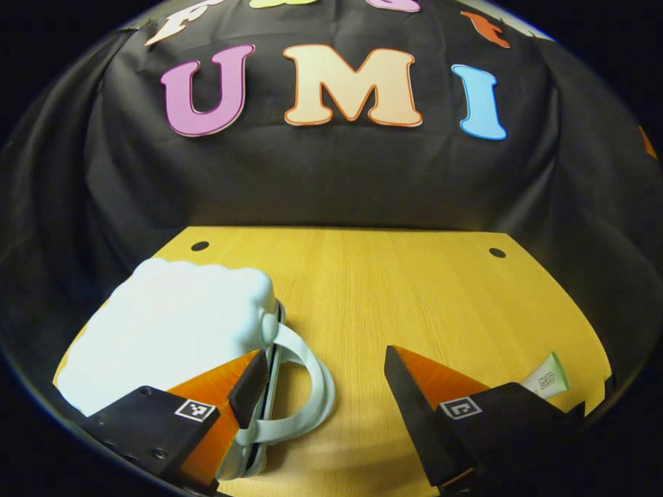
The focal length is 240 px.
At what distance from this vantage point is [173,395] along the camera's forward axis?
0.209ft

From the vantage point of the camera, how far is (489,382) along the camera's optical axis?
9.10 inches

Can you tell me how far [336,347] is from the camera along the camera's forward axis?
0.319 metres

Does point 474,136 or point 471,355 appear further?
point 474,136

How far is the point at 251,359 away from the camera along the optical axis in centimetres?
12.1

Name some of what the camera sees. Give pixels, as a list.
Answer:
- skin care tube (548,377)
- closed white suitcase (172,336)

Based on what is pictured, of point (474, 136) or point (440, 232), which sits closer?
point (474, 136)

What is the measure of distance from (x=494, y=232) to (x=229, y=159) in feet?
2.832

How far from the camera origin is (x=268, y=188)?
61.6 cm

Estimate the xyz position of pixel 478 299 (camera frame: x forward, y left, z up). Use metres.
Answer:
(0.395, -0.296, -0.114)

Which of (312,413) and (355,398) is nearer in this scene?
(312,413)

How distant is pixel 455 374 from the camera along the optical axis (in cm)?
9.4

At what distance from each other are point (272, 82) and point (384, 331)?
0.661 metres

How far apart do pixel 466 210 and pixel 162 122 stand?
3.203 ft

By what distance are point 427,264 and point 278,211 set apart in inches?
17.21

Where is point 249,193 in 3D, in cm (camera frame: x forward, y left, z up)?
(62.6, 23.3, 17.8)

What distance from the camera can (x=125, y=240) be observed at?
648 mm

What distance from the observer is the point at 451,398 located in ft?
0.239
